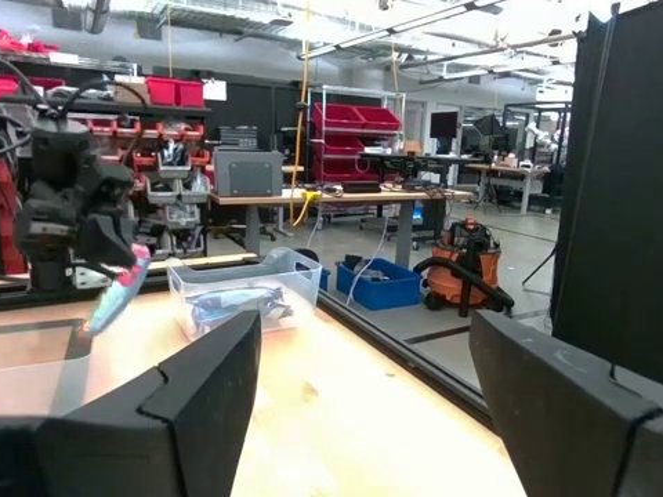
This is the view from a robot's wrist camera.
Between the surface at (587, 309) and the surface at (198, 348), the more distant from the lens is the surface at (587, 309).
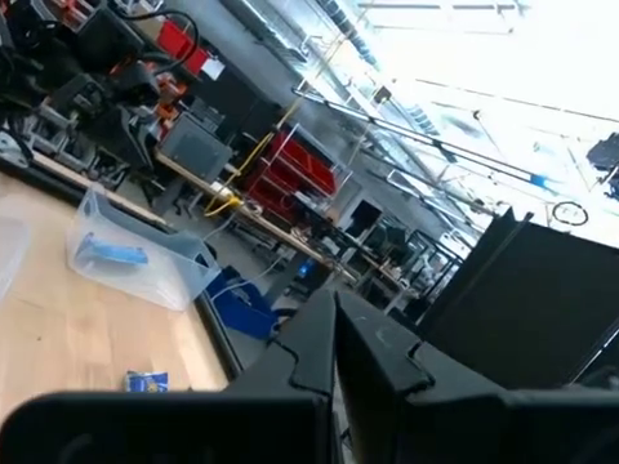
Between the surface at (360, 30) and the surface at (161, 160), the more distant from the lens is the surface at (360, 30).
